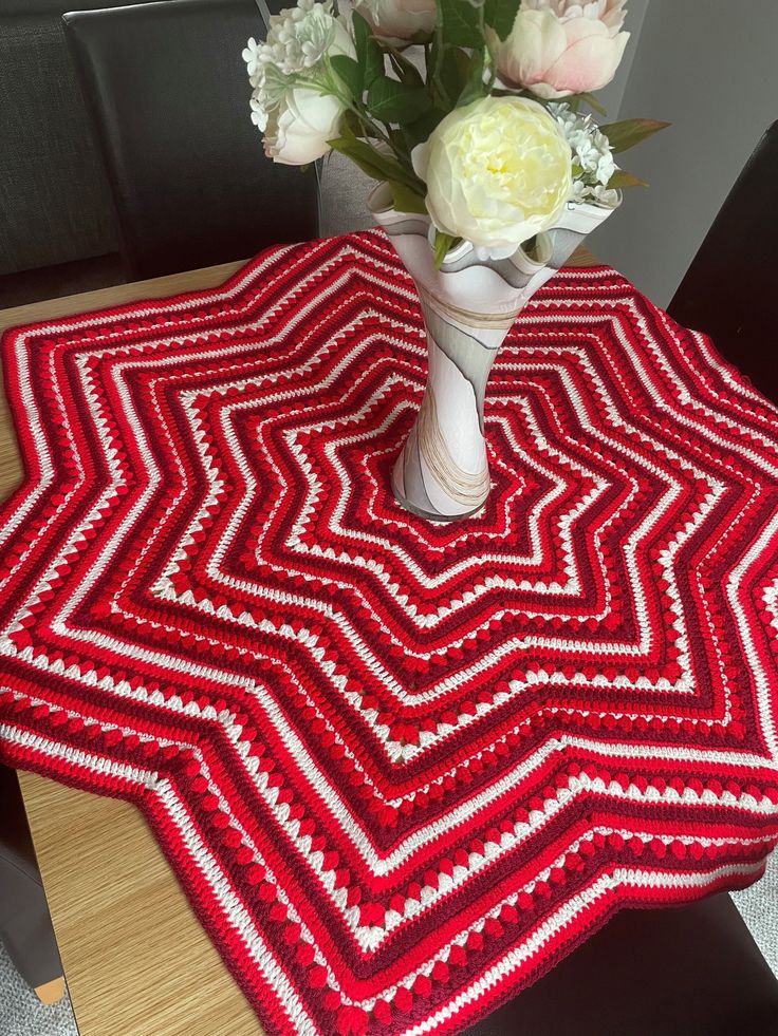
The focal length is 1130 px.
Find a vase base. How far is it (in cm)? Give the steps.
Pixel: (431, 513)
Edge pixels: (394, 498), (479, 513)
Size in pixels = sqrt((479 - 394)^2 + (513 - 498)^2) = 86 px
Physical size: about 8.5 cm
Distance = focal length * physical size / size in pixels = 1130 * 8.5 / 86 = 111.7 cm
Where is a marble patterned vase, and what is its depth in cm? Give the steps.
Pixel: (463, 349)
Edge pixels: (428, 516), (482, 260)
Size in pixels = sqrt((482 - 428)^2 + (516 - 260)^2) = 262 px
Physical size: about 22.6 cm
Distance = focal length * physical size / size in pixels = 1130 * 22.6 / 262 = 97.5 cm
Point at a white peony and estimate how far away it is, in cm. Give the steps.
Pixel: (496, 173)
Edge pixels: (456, 237), (536, 104)
Size in pixels = sqrt((536 - 456)^2 + (237 - 104)^2) = 155 px
Physical size: about 10.6 cm
Distance = focal length * physical size / size in pixels = 1130 * 10.6 / 155 = 77.3 cm
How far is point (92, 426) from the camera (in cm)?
118.4
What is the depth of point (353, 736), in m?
0.95
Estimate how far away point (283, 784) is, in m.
0.91
